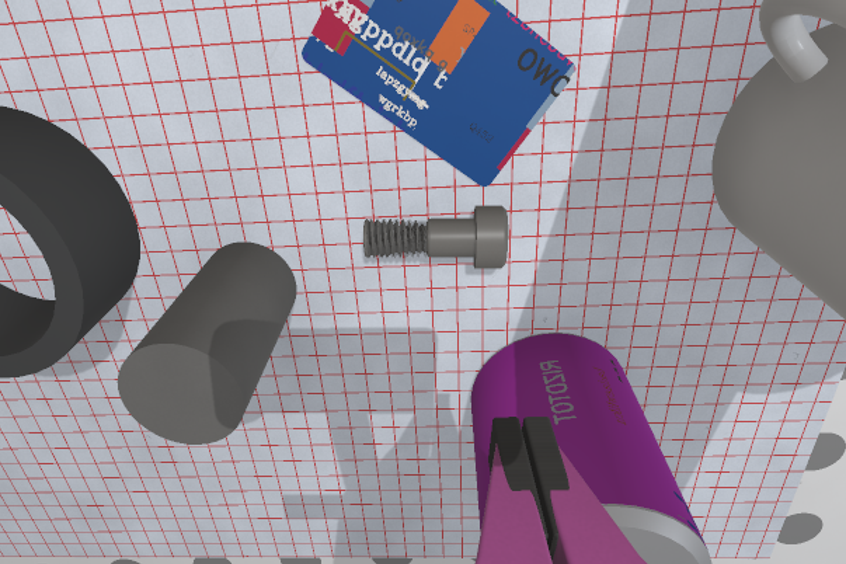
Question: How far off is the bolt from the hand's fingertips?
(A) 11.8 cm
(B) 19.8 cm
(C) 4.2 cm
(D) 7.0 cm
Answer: (A) 11.8 cm

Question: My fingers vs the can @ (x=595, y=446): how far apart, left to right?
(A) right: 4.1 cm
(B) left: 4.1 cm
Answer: (A) right: 4.1 cm

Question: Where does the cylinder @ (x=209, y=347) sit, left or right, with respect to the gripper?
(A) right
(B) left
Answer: (B) left

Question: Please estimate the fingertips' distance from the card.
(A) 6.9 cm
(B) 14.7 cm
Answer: (B) 14.7 cm

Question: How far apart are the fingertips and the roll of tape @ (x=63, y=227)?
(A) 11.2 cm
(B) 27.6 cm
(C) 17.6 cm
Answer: (C) 17.6 cm

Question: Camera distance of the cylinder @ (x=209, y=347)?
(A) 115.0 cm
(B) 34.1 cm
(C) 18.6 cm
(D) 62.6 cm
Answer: (C) 18.6 cm

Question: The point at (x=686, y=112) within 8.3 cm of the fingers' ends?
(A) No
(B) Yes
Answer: (A) No

